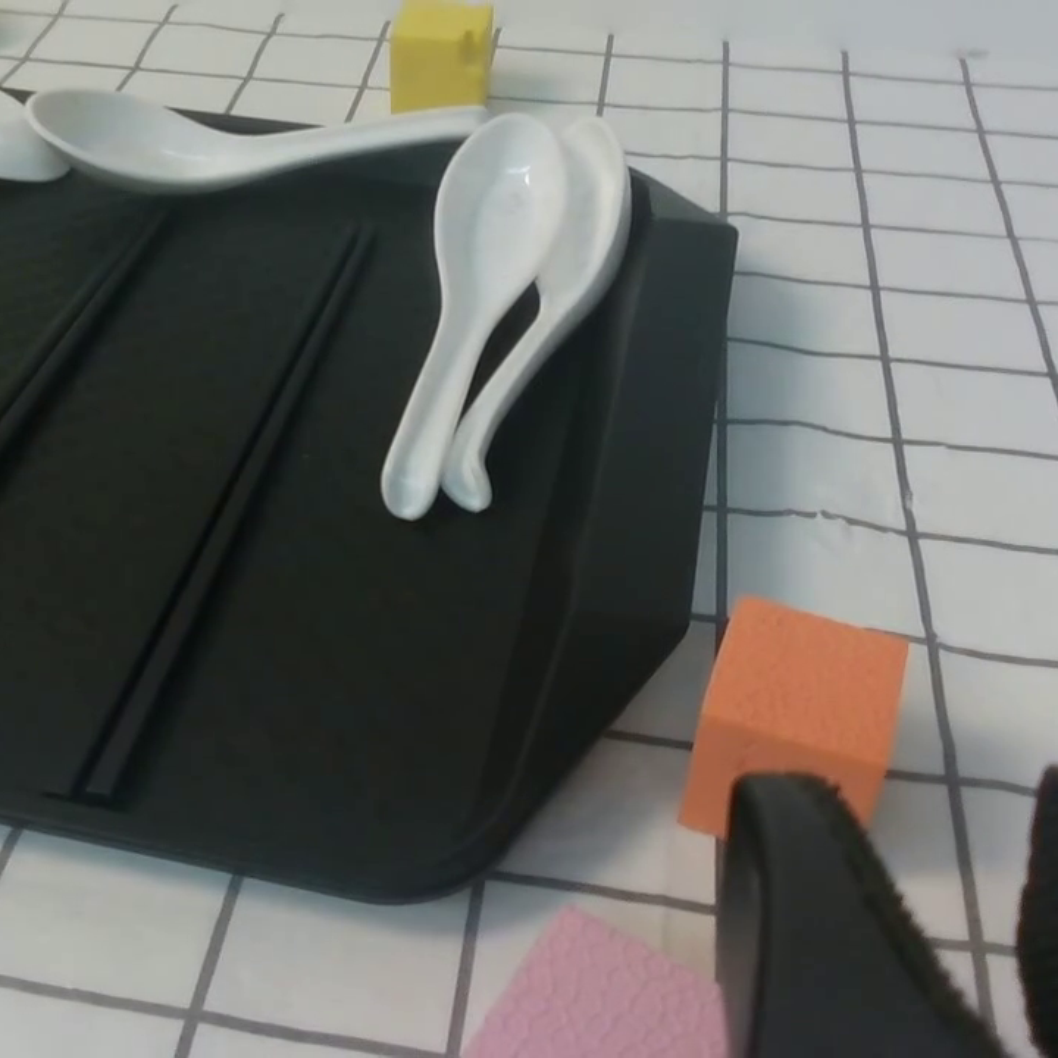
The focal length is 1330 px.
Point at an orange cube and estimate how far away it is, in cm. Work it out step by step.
Location: (801, 706)
Edges: (702, 709), (891, 751)
Apparent span = √((891 - 702)² + (751 - 709)²) = 194 px
Actual span ≈ 3.1 cm
Distance from the camera = focal length · actual span / apparent span = 1330 · 3.1 / 194 = 21.3 cm
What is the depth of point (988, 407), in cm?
35.0
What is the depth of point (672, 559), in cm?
27.2
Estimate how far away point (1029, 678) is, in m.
0.284
